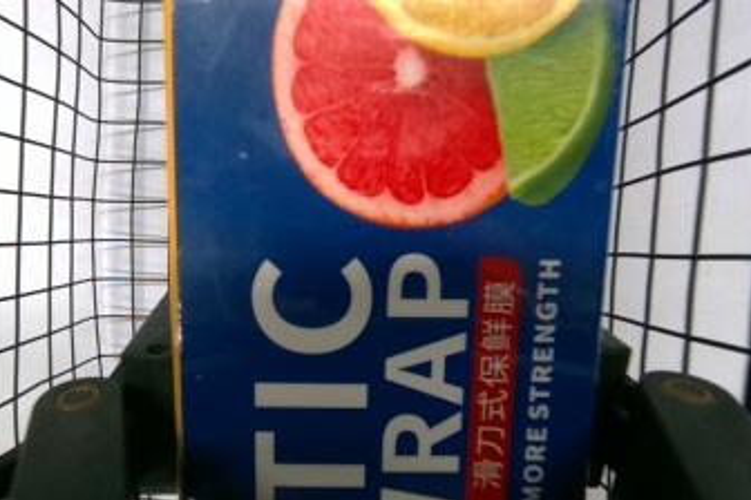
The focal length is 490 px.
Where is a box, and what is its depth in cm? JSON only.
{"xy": [385, 277], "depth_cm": 5.2}
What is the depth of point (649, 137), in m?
0.138
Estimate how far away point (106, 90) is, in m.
0.166
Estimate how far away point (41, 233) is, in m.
0.173
